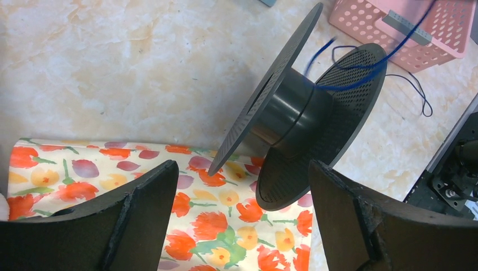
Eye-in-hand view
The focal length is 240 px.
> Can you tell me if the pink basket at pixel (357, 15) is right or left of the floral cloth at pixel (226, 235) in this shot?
right
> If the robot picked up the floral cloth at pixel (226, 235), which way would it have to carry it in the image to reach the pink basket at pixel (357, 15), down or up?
up
